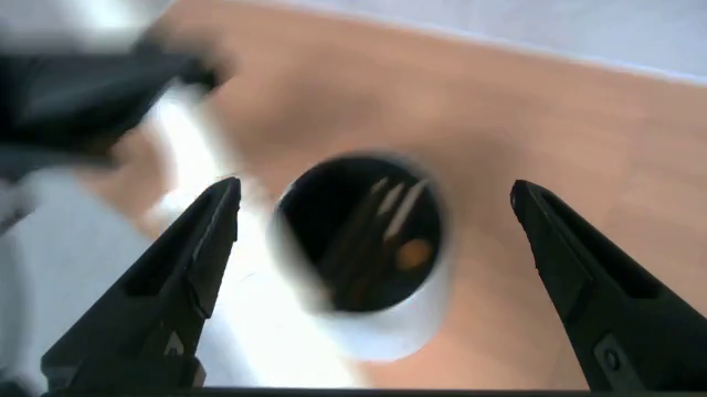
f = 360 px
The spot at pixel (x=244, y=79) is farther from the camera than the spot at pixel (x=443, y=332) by thirty-six centimetres.
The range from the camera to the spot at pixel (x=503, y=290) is forty-three centimetres.
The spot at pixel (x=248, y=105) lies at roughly seventy-three centimetres from the camera.
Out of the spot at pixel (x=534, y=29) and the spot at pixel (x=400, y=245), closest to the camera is the spot at pixel (x=400, y=245).
